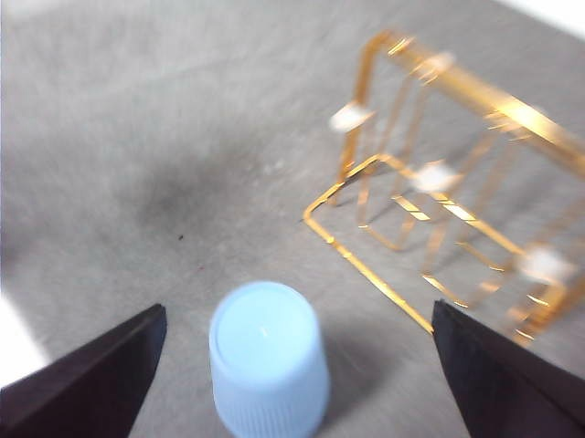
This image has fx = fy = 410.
* **depth reading for the point at (x=364, y=391):** 33.5cm
* **the point at (x=153, y=344) camera range:** 11.2cm
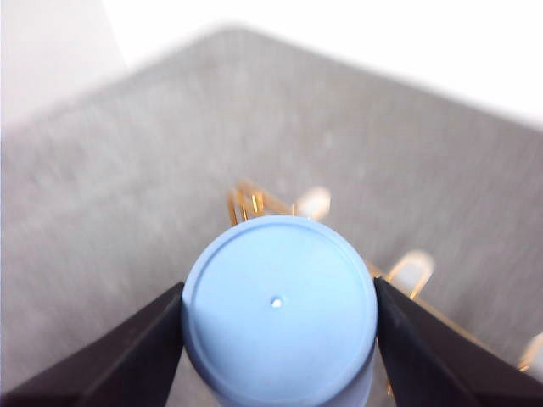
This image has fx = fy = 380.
* **depth reading for the point at (x=323, y=345):** 10.1cm
* **the point at (x=501, y=151) camera range:** 49.4cm
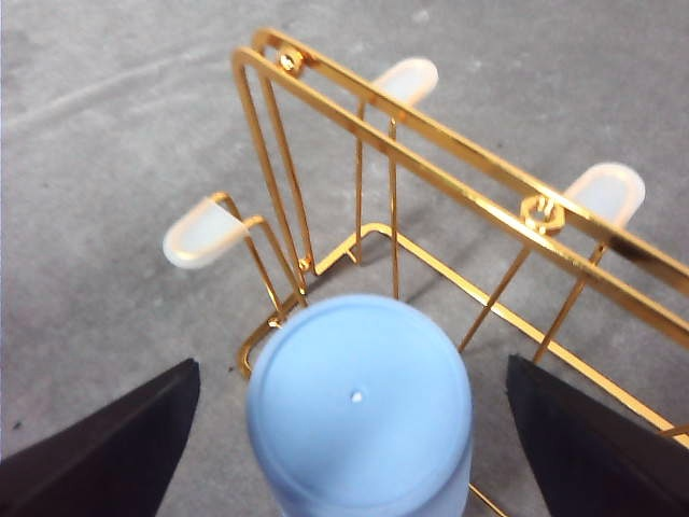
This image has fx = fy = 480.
* **depth reading for the point at (x=263, y=388):** 12.4cm
* **the point at (x=296, y=23) camera range:** 44.0cm
